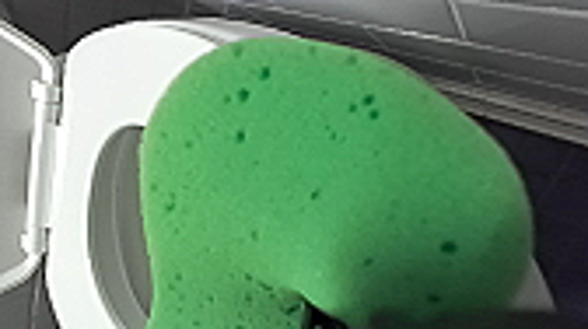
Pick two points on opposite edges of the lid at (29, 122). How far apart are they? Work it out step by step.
True size ~ 27.5 cm
Edge pixels: (29, 40), (29, 274)
Apparent size = 274 - 40 = 234 px
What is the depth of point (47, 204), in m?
0.348
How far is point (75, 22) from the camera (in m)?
0.584
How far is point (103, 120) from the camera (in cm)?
29.5
